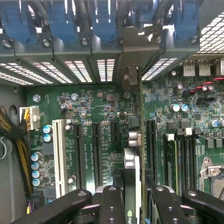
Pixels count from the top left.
- the green motherboard seen at (94,121) depth from viewpoint: 8.3 in.
- camera range to the blue retaining clips seen at (102,23): 3.5 in.
- closer to viewer point (7,42) vs point (87,100): Point (7,42).
